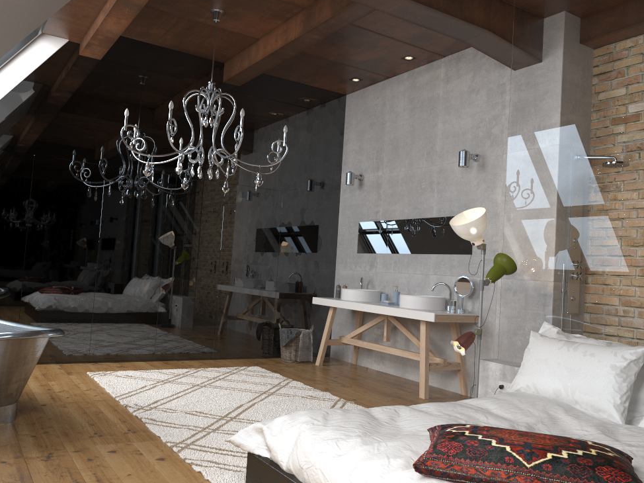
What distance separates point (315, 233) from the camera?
288 inches

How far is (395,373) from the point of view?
634cm

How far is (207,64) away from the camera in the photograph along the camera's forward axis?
6.56m

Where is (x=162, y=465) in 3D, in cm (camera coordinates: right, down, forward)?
(-83, 117, 305)

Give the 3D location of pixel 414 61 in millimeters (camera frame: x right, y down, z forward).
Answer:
(989, -1920, 6250)

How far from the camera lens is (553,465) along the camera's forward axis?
1.88 m

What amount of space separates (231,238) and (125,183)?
1.32 metres

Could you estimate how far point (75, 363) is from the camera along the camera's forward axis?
5.78m

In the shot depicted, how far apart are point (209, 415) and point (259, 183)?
80.3 inches

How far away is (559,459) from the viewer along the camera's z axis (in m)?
1.90

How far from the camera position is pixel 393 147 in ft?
21.9

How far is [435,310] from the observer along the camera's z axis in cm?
552

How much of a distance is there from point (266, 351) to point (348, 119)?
308 cm

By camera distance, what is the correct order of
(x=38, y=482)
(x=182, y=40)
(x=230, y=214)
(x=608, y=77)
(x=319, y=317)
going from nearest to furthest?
(x=38, y=482) → (x=608, y=77) → (x=182, y=40) → (x=230, y=214) → (x=319, y=317)

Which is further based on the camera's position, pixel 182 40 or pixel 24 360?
pixel 182 40

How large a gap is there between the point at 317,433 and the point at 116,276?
412 centimetres

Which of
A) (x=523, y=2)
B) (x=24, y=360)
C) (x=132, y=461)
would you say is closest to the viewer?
(x=132, y=461)

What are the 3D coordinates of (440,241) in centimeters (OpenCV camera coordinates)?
(119, 0, 592)

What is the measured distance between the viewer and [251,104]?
270 inches

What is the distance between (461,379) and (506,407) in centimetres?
246

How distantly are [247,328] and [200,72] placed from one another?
2948 millimetres

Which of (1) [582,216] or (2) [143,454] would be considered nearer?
(2) [143,454]

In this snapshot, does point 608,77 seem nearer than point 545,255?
Yes
